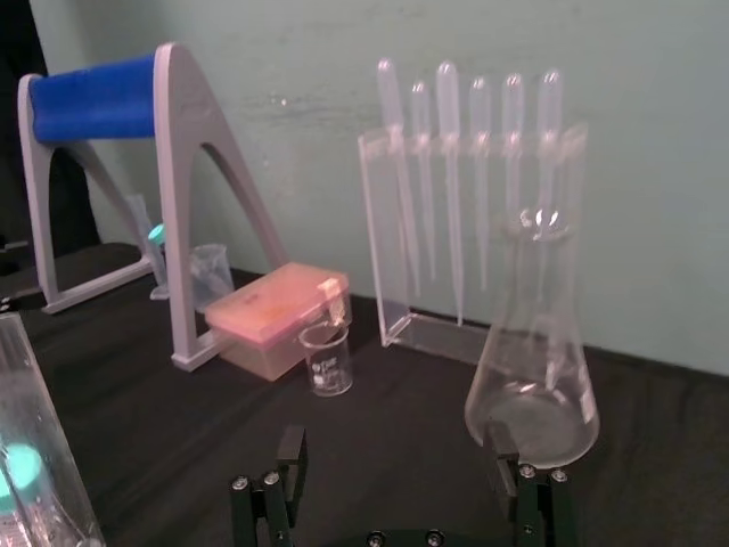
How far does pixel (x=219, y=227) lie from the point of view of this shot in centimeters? roughly 106.0 centimeters
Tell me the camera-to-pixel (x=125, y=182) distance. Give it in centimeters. roughly 124.0 centimeters
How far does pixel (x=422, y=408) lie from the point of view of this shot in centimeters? roughly 34.1 centimeters
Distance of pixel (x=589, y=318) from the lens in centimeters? roughly 64.3 centimeters
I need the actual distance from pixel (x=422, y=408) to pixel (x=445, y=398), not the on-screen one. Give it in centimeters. roughly 2.1 centimeters
